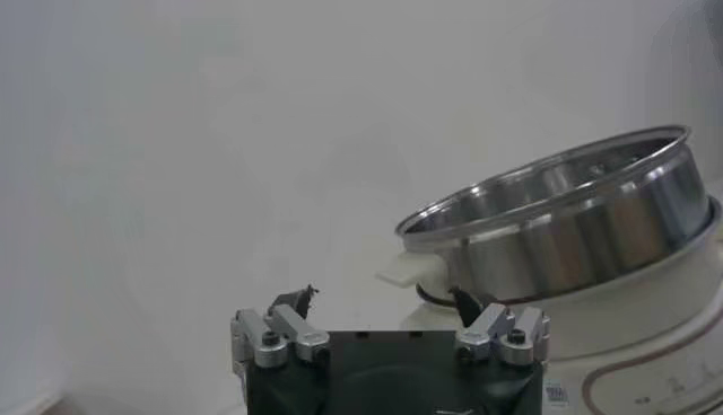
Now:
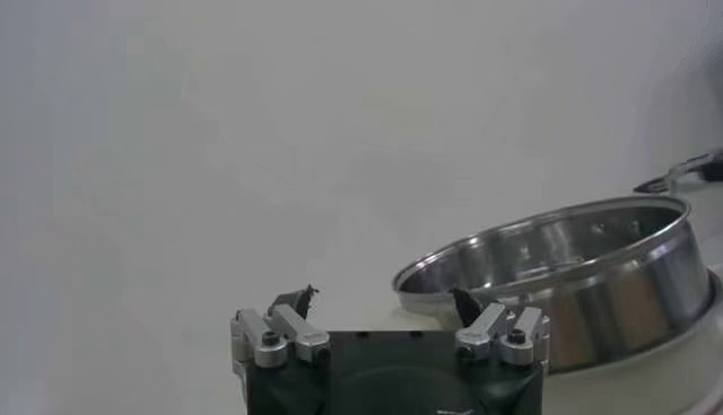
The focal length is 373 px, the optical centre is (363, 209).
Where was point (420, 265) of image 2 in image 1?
[423, 215]
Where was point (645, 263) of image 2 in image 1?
[643, 184]
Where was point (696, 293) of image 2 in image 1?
[694, 212]
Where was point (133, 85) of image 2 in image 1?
[127, 52]
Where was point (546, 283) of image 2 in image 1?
[544, 209]
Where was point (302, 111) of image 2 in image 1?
[298, 71]
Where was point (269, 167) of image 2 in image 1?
[268, 130]
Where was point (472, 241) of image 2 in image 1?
[474, 190]
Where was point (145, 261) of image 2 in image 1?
[153, 228]
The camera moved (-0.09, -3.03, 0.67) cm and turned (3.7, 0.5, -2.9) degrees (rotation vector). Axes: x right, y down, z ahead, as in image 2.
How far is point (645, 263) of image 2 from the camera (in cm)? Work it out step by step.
Match in image 1: (643, 184)
Lens distortion: small
With the camera's turn undone = (643, 184) rotated by (-3.7, -0.5, 2.9) degrees = (638, 222)
Parallax in y = 222 − 263 = -41 px
Pixels from centre = 222 − 209 = 13 px
Depth = (focal length × move down − pixels from centre × move ahead) ÷ parallax = (373 × (-3.03) − 13 × 0.67) ÷ (-41) = (-1130.19 − 8.71) ÷ (-41) = -1138.9 ÷ (-41) = 27.8 cm
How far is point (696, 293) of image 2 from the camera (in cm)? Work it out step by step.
Match in image 1: (694, 212)
Lens distortion: small
With the camera's turn undone = (694, 212) rotated by (-3.7, -0.5, 2.9) degrees = (688, 253)
Parallax in y = 253 − 293 = -40 px
Pixels from centre = 253 − 209 = 44 px
Depth = (focal length × move down − pixels from centre × move ahead) ÷ parallax = (373 × (-3.03) − 44 × 0.67) ÷ (-40) = (-1130.19 − 29.48) ÷ (-40) = -1159.67 ÷ (-40) = 29.0 cm
